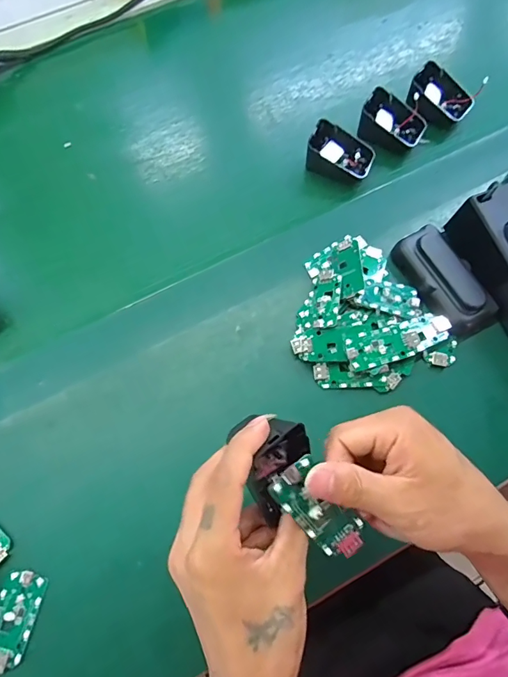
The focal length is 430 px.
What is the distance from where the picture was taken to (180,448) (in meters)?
0.354

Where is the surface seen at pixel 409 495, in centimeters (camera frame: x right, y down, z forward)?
(8.6, 8.7, 23.7)

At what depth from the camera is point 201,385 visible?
37.9cm

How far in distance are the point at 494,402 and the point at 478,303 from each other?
88 millimetres

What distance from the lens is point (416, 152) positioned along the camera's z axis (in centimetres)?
48.3

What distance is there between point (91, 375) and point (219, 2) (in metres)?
0.607

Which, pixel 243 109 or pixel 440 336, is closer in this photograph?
pixel 440 336

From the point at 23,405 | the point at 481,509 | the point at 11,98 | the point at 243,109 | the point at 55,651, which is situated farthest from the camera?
the point at 11,98

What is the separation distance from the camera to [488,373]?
0.385 metres

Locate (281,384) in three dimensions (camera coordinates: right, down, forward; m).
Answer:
(0.024, 0.042, 0.383)

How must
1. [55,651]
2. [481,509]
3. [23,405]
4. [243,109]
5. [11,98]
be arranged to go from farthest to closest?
[11,98] → [243,109] → [23,405] → [55,651] → [481,509]

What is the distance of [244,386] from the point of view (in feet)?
1.256

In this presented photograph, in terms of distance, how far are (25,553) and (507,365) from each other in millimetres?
439

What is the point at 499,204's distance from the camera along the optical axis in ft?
1.235

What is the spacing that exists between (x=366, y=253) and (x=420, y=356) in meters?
0.112

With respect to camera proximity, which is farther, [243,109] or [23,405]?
[243,109]

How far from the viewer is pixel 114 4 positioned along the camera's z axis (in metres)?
0.586

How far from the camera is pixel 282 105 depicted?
50.5 cm

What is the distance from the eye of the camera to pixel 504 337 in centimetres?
39.7

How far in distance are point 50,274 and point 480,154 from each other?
0.617m

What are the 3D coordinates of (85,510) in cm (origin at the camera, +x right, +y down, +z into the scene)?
(-13.4, 13.7, 34.1)

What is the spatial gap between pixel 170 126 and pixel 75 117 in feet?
0.725
